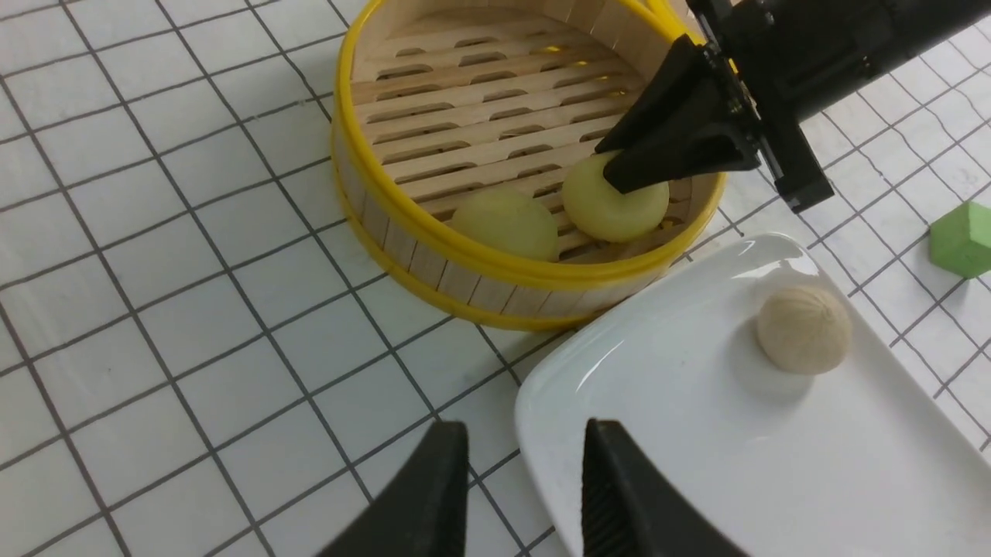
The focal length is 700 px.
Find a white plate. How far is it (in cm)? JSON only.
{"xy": [696, 465], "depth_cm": 36.8}
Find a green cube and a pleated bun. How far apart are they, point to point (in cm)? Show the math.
Green cube: pixel (961, 238), depth ≈ 46.6 cm
Pleated bun: pixel (804, 331), depth ≈ 38.9 cm
Offset in the image plane ≈ 14.9 cm
Depth offset = 46.6 - 38.9 = 7.7 cm
Straight-line distance = √(offset in the image plane² + depth offset²) = √(14.9² + 7.7²) = 16.8 cm
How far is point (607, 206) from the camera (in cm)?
36.2
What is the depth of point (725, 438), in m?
0.38
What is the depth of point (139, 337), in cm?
33.5
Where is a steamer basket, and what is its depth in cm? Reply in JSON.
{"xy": [495, 266], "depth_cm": 32.6}
